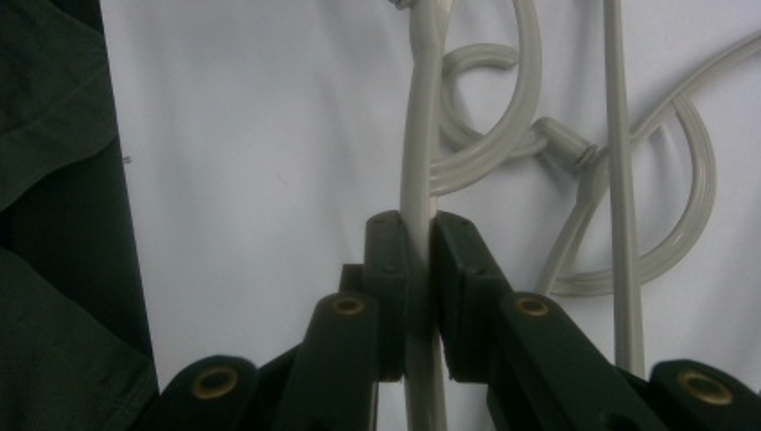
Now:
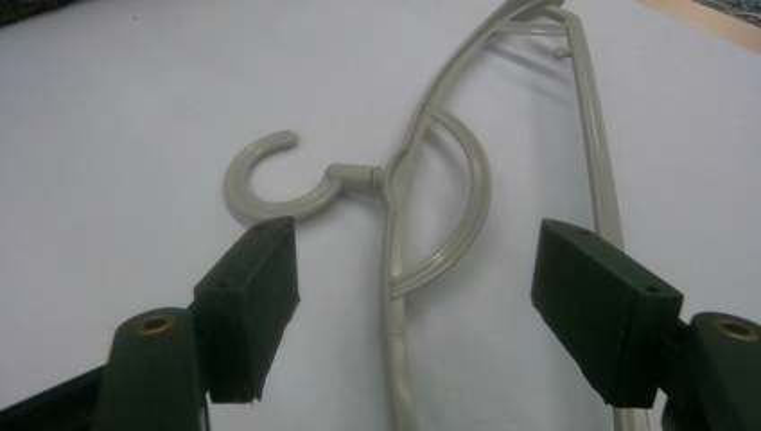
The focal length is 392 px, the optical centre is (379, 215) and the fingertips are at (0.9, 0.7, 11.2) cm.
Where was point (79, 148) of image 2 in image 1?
out of view
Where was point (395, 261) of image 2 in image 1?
[567, 261]
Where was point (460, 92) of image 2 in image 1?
[724, 84]
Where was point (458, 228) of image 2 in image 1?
[638, 261]
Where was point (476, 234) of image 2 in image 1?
[661, 273]
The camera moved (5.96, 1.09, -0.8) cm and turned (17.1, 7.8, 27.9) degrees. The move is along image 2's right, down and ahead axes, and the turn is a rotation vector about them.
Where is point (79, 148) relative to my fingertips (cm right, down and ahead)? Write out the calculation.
Match in image 1: out of view, so can't triangulate
Estimated depth ≈ 21.7 cm
Right of the camera ≈ -16.8 cm
Down from the camera ≈ -3.8 cm
From the fingertips = (right, down, depth) - fingertips = (-16.8, -3.8, 21.7) - (0.9, 0.7, 11.2) = (-17.7, -4.5, 10.5) cm
Is that point where the fingertips would close? no
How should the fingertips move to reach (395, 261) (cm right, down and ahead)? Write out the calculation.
Match in image 1: (567, 261)
Lens distortion: small
Corrected for the turn = (567, 261) rotated by (-17.1, -7.8, -27.9) degrees = (541, 293)
Shift in x = 541 - 395 = 146 px
Pixels from centre = 541 - 379 = 162 px
Depth = (focal length × move right - pixels from centre × move ahead) / shift = (392 × 5.96 - 162 × (-0.8)) / 146 = (2336.32 - (-129.6)) / 146 = 2465.92 / 146 = 16.9 cm
Right of the camera = (x - centre x) × depth / focal length = (395 - 379) × 16.9 / 392 = 0.7 cm
Down from the camera = (y - centre y) × depth / focal length = (261 - 215) × 16.9 / 392 = 2.0 cm
From the fingertips = (right, down, depth) - fingertips = (0.7, 2.0, 16.9) - (0.9, 0.7, 11.2) = (-0.2, 1.3, 5.7) cm
Is that point where the fingertips would close? no
